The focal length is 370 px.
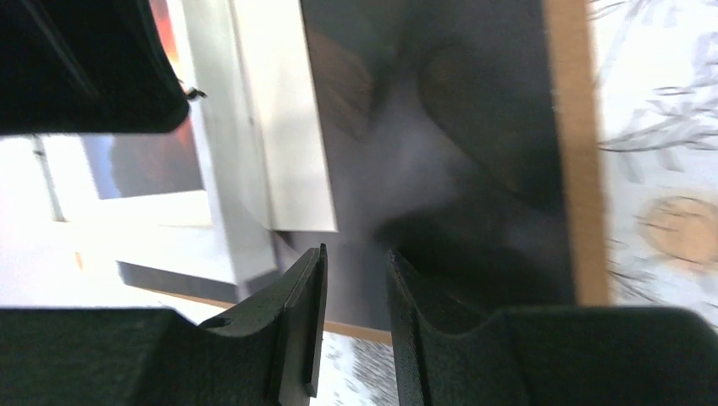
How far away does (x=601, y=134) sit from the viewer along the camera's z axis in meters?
0.102

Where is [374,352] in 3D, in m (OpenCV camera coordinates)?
(0.007, 0.070, 0.175)

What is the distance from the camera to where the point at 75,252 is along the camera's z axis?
442mm

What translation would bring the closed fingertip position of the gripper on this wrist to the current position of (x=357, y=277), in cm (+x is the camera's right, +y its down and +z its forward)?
(0.1, 1.4, 1.9)

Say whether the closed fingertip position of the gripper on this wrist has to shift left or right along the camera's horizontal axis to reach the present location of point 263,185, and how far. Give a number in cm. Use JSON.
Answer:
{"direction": "left", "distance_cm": 4.8}

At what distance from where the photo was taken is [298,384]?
0.304ft

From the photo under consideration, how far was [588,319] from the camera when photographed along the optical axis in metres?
0.033

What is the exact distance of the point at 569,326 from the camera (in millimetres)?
33

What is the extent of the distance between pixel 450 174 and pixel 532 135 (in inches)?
1.16

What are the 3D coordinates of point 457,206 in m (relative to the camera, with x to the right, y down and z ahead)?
(0.035, 0.000, 0.131)

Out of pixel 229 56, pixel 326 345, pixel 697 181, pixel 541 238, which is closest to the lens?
pixel 697 181

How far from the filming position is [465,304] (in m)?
0.138

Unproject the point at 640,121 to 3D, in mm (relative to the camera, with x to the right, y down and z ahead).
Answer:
(75, -23, 97)

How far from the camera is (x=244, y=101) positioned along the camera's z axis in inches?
7.14

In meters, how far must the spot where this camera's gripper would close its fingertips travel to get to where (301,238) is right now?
0.046

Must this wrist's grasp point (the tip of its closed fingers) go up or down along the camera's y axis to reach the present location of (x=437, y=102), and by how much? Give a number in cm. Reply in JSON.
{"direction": "up", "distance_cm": 5.5}

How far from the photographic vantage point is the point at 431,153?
133mm

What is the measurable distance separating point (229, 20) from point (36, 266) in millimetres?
465

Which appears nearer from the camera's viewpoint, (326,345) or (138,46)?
(138,46)

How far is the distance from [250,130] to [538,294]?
0.147 m

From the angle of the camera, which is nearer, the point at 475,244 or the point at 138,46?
the point at 138,46

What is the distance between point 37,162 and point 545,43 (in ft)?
1.874

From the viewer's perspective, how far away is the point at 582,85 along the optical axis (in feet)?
0.334

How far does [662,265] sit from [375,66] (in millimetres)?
112

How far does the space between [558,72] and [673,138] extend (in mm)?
34

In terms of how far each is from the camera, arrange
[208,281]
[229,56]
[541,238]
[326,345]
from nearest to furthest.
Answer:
[541,238], [229,56], [326,345], [208,281]

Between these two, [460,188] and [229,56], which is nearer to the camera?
[460,188]
